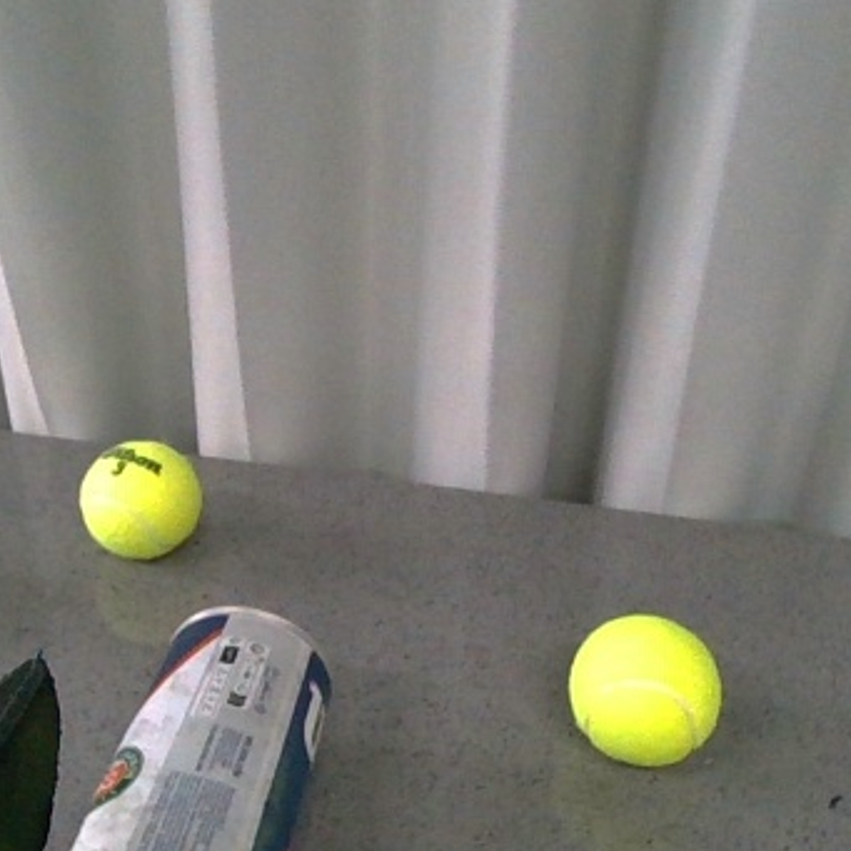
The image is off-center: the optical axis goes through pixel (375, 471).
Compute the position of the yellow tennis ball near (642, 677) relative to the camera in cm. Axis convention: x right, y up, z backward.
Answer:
[11.7, -9.0, -43.5]
